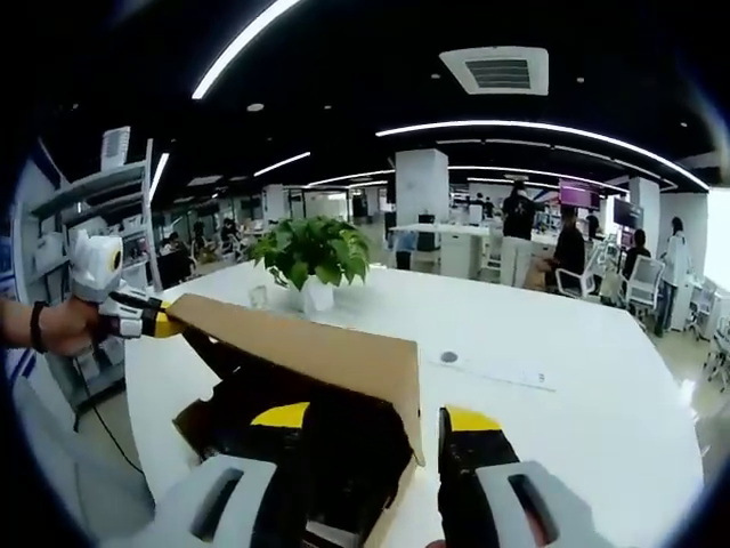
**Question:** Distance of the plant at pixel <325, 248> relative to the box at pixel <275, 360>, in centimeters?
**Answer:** Estimated: 53.1 cm.

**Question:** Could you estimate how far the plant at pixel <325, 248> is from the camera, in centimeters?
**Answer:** The depth is 64.1 cm.

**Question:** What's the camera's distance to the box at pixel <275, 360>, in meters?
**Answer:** The depth is 0.142 m.

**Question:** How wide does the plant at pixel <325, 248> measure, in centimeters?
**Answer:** 15.6 cm wide.

